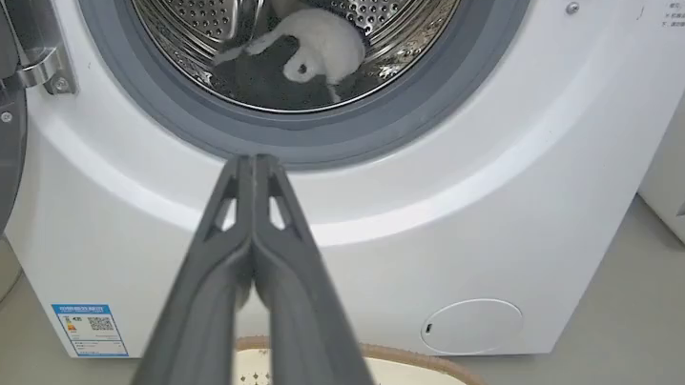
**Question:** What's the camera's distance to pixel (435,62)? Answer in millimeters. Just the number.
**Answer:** 419

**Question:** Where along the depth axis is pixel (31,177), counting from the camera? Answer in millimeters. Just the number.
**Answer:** 389

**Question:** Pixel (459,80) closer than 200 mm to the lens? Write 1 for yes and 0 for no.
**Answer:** 0

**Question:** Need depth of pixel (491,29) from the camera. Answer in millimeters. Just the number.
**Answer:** 373

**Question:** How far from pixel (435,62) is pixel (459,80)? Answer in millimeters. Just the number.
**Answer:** 34

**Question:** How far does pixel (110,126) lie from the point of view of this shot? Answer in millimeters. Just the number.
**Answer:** 388

